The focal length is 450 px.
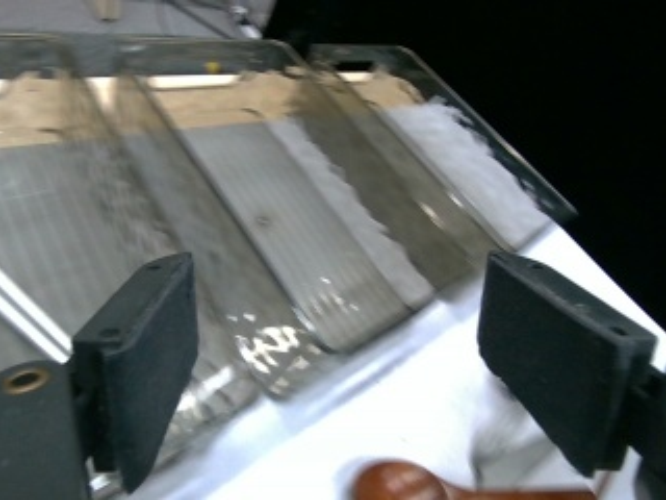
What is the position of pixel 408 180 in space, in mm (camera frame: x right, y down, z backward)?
(63, -59, -385)

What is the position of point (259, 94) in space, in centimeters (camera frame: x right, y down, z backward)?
(-6.9, -14.5, -41.7)

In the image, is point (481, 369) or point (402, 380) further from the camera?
point (481, 369)

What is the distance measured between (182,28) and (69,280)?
1.617 metres

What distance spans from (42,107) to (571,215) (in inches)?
18.06

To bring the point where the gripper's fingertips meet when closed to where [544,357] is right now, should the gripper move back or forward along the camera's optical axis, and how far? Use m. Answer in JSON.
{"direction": "back", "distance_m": 0.032}

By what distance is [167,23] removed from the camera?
1570 mm

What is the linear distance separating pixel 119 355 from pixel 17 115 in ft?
1.044

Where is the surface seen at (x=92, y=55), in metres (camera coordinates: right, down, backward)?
(-0.162, -0.131, -0.292)

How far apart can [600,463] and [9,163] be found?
0.348 m

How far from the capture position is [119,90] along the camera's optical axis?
30.7 centimetres

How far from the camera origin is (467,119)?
500 millimetres

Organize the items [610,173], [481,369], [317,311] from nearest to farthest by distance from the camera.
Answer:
[317,311] < [481,369] < [610,173]

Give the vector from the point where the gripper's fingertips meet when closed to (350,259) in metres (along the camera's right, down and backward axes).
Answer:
(0.012, 0.000, -0.265)

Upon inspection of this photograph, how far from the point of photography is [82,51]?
287mm

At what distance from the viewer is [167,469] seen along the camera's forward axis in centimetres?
22.5

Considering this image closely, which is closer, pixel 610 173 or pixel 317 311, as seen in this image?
pixel 317 311

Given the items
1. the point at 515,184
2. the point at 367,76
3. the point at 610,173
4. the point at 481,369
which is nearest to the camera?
the point at 481,369

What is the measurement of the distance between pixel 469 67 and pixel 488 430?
1.058 metres

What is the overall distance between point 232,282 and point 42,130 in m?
0.188

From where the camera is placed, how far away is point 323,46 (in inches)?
17.02

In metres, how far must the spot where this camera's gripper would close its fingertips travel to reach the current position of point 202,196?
0.177

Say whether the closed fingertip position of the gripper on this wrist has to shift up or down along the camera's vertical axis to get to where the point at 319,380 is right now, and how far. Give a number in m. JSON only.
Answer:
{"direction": "down", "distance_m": 0.079}

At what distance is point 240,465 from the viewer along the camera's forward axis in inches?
9.70

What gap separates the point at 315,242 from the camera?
0.372m

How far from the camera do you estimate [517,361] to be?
0.294ft

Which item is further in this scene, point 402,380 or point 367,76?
point 367,76
